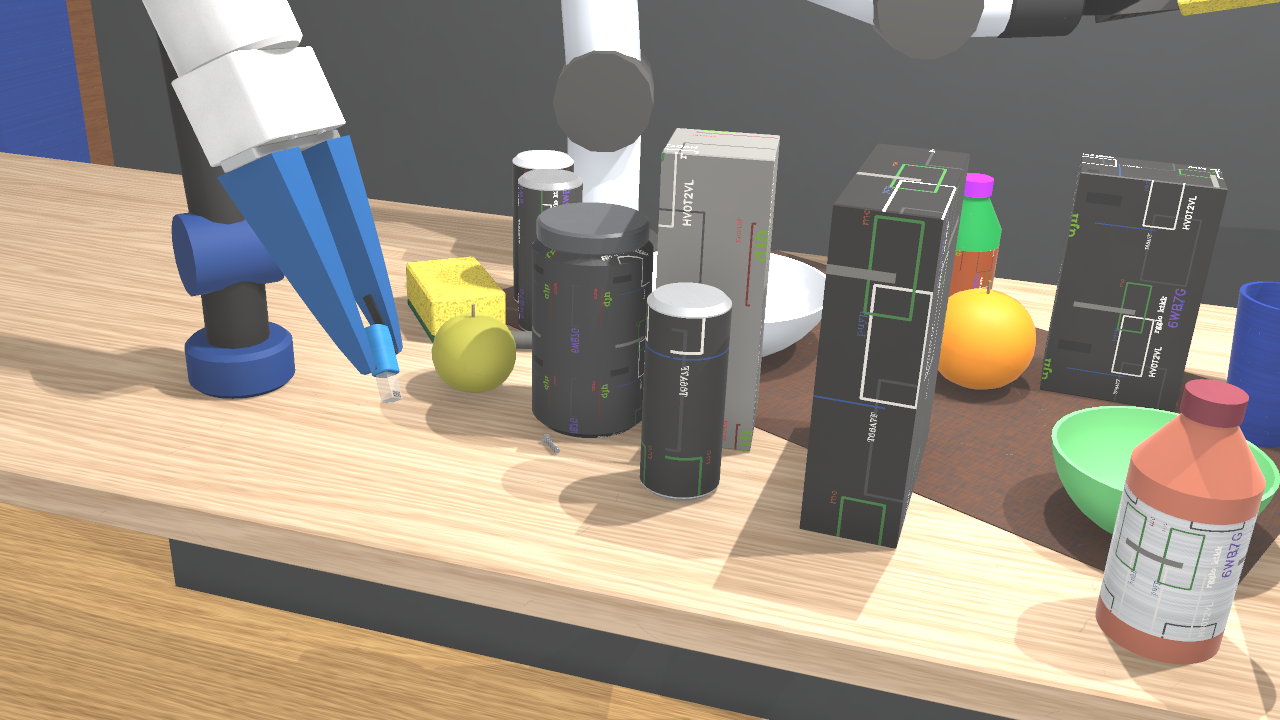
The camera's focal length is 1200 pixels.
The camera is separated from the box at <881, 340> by 68.4 centimeters.
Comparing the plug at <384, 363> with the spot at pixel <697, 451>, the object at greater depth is the spot at pixel <697, 451>.
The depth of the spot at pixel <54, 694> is 184.5 centimeters.
